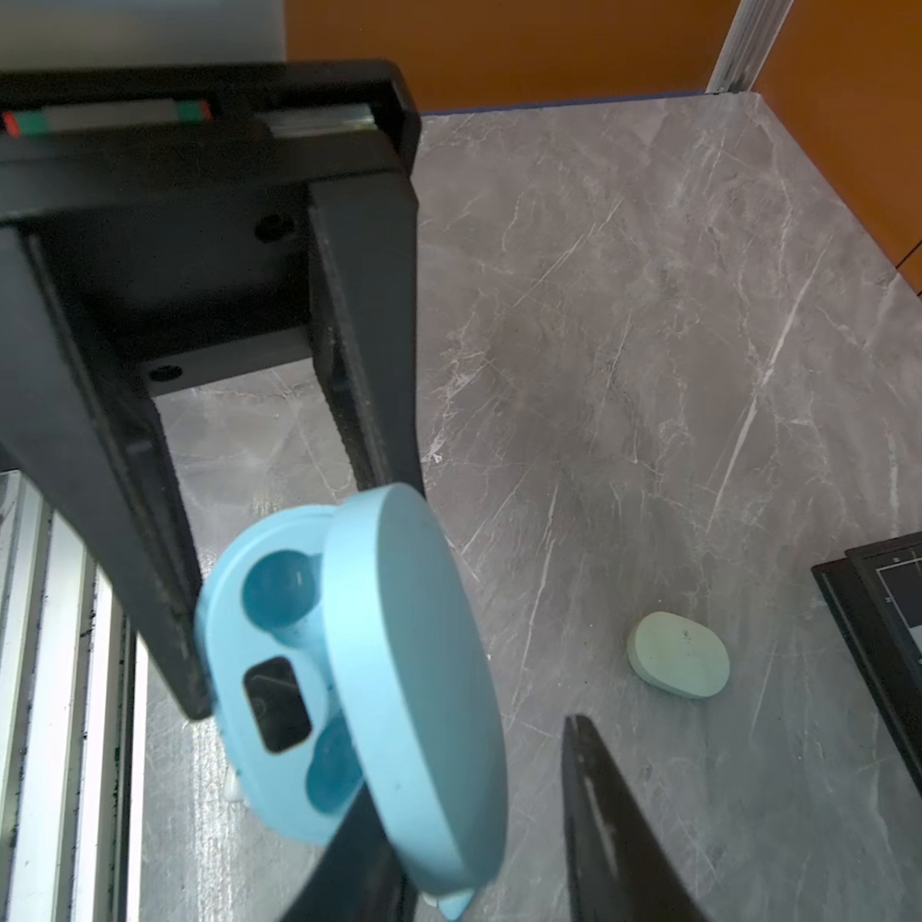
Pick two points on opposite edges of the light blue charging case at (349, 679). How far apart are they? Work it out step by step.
Real size ≈ 4.9 cm
Edge pixels: (307, 507), (388, 838)
Apparent size = √((388 - 307)² + (838 - 507)²) = 341 px
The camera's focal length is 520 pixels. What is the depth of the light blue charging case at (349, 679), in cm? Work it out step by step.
Depth = focal length × real size / apparent size = 520 × 4.9 / 341 = 7.5 cm
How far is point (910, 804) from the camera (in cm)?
31.2
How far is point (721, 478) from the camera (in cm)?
40.3
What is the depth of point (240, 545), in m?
0.09
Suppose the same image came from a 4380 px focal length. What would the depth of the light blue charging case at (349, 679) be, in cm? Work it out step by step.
Depth = focal length × real size / apparent size = 4380 × 4.9 / 341 = 62.9 cm
